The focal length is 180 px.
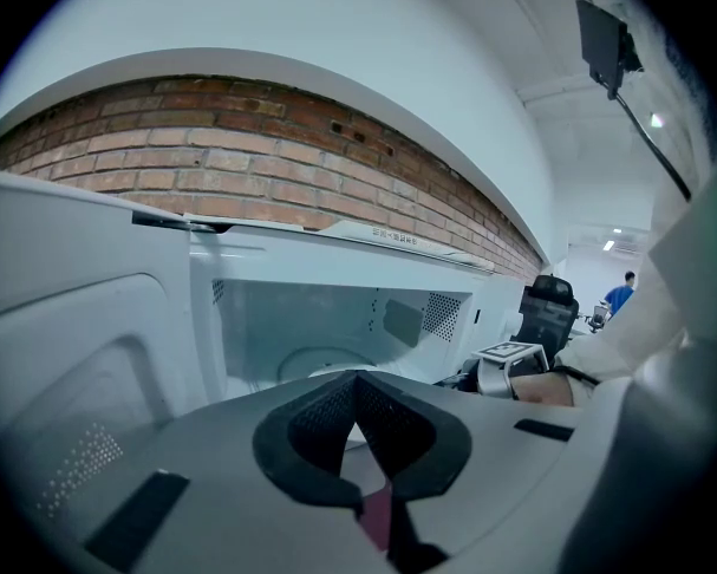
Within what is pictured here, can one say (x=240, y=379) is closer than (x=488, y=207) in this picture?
Yes

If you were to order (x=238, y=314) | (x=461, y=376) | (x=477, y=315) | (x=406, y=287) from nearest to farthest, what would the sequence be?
(x=406, y=287) → (x=461, y=376) → (x=477, y=315) → (x=238, y=314)

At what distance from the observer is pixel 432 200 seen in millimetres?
646

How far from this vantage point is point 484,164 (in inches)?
21.91

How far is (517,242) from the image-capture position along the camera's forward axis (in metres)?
1.220

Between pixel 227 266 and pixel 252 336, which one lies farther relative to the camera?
pixel 252 336

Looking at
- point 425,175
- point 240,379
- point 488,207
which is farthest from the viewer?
point 488,207

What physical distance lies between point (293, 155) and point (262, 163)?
8.4cm

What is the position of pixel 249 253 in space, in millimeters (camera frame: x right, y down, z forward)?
(-64, -20, 94)

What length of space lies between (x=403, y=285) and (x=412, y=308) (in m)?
0.187

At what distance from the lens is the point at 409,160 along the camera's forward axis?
55.5 cm

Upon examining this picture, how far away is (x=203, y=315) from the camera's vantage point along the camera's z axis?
0.087 meters

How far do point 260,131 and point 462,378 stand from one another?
0.650 metres

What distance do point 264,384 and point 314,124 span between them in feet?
2.059

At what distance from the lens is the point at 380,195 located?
21.09 inches

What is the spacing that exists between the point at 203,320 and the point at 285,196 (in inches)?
16.59

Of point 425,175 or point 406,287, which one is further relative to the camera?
point 425,175

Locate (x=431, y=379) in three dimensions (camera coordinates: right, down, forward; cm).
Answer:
(12.8, 16.2, 28.1)

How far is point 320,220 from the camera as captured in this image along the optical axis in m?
0.467

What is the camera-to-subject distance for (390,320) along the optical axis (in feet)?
1.264

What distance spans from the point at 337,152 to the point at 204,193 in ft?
1.215

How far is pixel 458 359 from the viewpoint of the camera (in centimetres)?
25.3

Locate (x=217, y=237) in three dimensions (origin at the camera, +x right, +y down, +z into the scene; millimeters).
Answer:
(-79, -27, 83)
